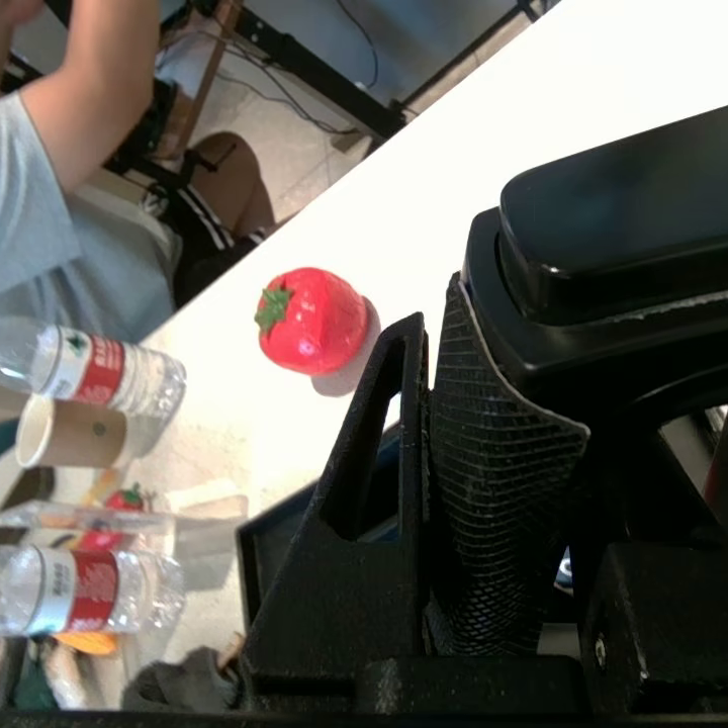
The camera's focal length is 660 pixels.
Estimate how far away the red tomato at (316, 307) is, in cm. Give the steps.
Real size ≈ 7.1 cm
Opposite edges: (295, 370), (328, 272)
Size in pixels = sqrt((328 - 295)^2 + (370 - 272)^2) = 103 px
Distance = focal length * real size / size in pixels = 660 * 7.1 / 103 = 45.5 cm
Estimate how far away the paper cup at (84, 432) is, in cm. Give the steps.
Real size ≈ 10.6 cm
Opposite edges: (17, 432), (127, 432)
Size in pixels = 127 - 17 = 110 px
Distance = focal length * real size / size in pixels = 660 * 10.6 / 110 = 63.6 cm
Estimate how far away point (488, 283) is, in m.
0.09
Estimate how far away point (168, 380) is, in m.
0.63
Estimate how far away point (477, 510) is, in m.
0.10
